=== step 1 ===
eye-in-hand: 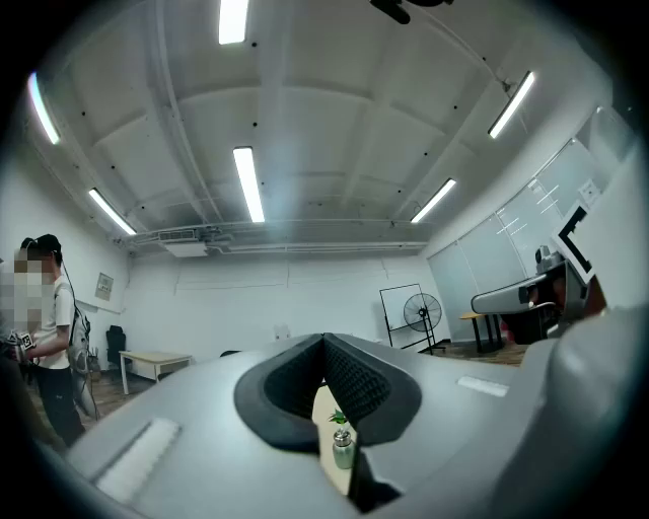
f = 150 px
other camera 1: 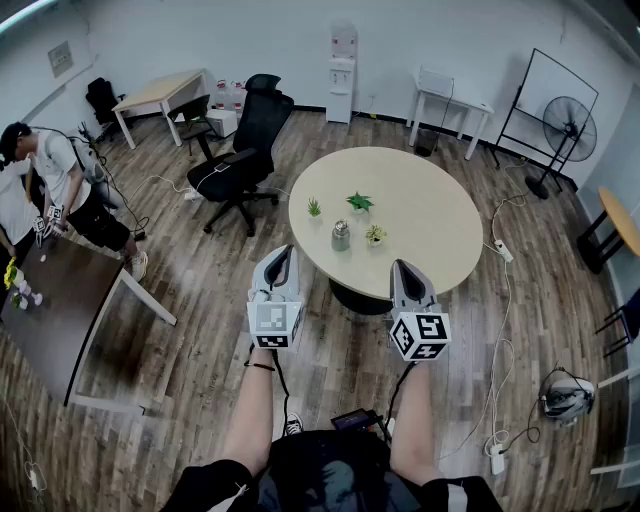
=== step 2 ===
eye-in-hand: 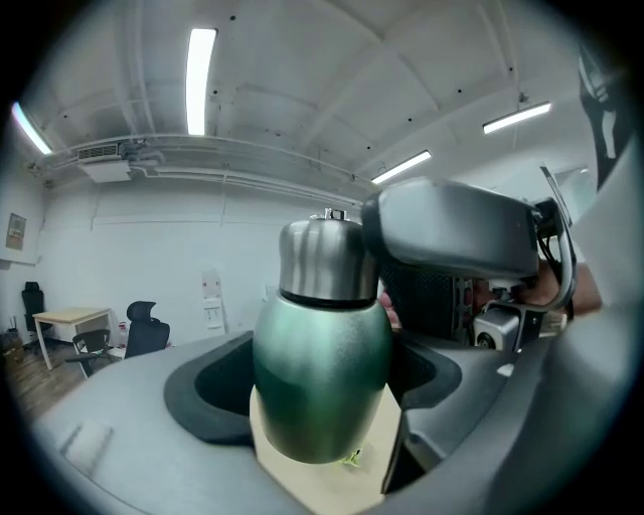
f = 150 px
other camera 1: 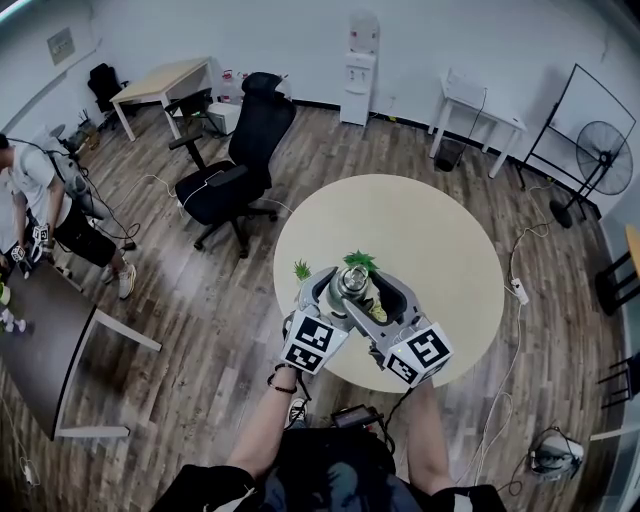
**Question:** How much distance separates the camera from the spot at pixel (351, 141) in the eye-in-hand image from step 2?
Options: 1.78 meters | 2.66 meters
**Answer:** 2.66 meters

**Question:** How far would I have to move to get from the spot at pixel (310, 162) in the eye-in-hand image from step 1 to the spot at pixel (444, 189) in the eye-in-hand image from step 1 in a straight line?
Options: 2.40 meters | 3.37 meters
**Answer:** 2.40 meters

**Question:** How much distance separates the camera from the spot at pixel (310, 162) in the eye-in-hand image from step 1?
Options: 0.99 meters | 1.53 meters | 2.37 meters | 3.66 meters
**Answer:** 2.37 meters

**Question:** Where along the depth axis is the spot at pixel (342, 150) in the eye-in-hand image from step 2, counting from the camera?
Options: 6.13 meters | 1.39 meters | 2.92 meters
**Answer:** 2.92 meters

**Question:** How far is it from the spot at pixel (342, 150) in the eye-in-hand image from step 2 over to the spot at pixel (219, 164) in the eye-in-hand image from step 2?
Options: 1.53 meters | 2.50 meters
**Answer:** 2.50 meters

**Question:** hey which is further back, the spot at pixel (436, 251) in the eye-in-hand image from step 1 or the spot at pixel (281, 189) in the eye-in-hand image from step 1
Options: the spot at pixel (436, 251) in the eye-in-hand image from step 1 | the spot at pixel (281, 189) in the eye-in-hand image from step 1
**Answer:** the spot at pixel (436, 251) in the eye-in-hand image from step 1

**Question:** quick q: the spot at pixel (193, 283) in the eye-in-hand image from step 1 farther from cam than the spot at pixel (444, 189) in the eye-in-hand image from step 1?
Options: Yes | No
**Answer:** Yes

